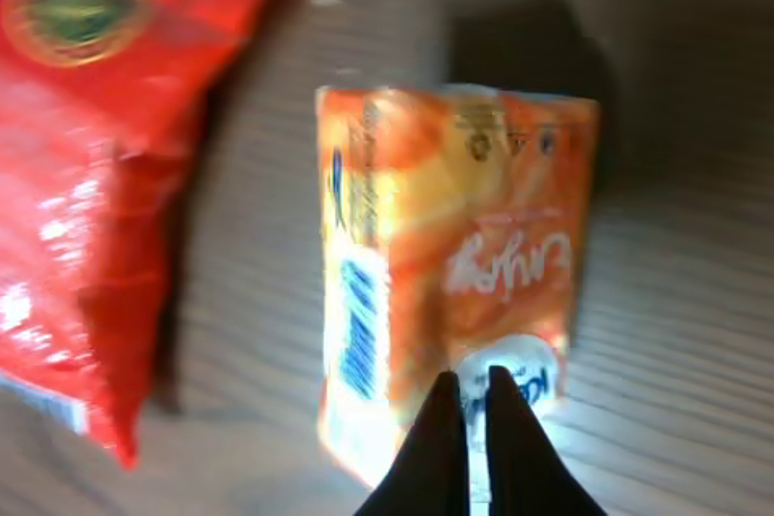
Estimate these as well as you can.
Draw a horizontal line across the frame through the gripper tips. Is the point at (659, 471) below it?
Yes.
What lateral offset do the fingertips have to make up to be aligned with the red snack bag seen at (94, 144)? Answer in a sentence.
To line the gripper up with the red snack bag seen at (94, 144), it needs to move 3.3 inches to the left.
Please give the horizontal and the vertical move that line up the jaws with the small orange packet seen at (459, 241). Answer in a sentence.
The gripper is lined up with the small orange packet seen at (459, 241) once it moves 0.0 inches to the left and 1.2 inches up.
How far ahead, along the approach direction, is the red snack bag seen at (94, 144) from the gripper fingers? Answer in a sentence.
In the pointing direction, the distance still to close between the jaws and the red snack bag seen at (94, 144) is 1.7 inches.
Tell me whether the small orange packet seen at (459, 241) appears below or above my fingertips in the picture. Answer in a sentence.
In the picture, the small orange packet seen at (459, 241) is above the fingertips.
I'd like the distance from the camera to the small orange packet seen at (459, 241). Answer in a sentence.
The estimated depth of the small orange packet seen at (459, 241) from the camera is 3.7 inches.
